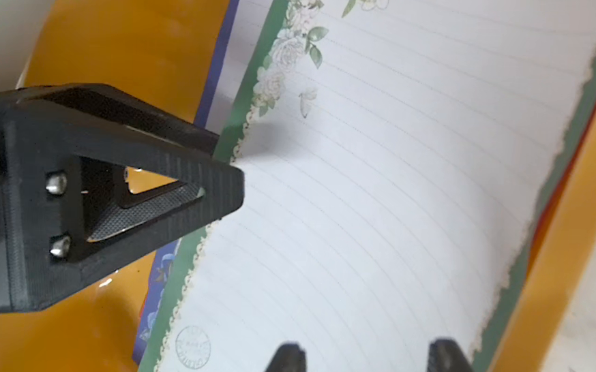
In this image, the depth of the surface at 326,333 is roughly 18 cm.
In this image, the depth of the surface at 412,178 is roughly 16 cm.
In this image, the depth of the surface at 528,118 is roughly 13 cm.
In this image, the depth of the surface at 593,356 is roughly 14 cm.
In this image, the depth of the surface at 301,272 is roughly 19 cm.
